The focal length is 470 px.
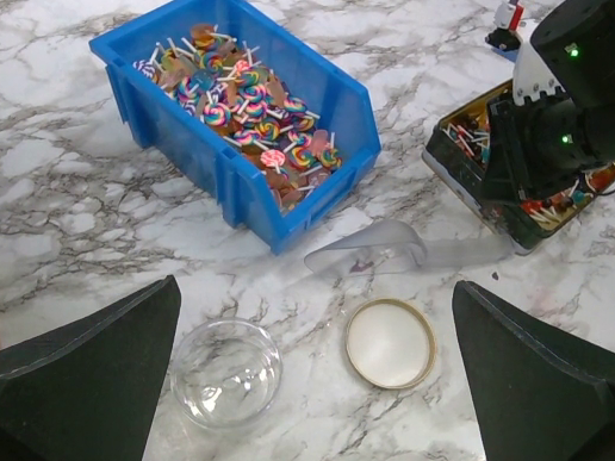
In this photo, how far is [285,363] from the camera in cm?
41.5

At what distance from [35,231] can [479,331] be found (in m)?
0.444

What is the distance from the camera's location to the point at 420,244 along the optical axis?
0.484 m

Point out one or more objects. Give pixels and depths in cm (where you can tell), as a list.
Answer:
- round gold lid (391, 343): 43.4 cm
- small glass bowl (225, 372)
- clear plastic scoop (368, 253)

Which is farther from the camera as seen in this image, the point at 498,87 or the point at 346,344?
the point at 498,87

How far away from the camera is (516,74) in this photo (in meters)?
0.382

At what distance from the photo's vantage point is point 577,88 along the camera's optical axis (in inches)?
11.94

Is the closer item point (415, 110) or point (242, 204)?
point (242, 204)

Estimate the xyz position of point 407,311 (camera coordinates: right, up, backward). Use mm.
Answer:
(98, -79, -452)

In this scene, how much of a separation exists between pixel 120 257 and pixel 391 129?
0.336 metres

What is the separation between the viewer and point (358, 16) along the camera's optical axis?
0.664m

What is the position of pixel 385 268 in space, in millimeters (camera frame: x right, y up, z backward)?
(80, -39, -471)

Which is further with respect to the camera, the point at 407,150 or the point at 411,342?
the point at 407,150

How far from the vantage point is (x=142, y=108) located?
446mm

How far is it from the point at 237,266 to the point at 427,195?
0.226m

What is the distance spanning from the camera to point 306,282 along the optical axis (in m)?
0.455

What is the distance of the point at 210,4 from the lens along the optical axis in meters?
0.484

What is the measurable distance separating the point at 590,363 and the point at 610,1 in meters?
0.276
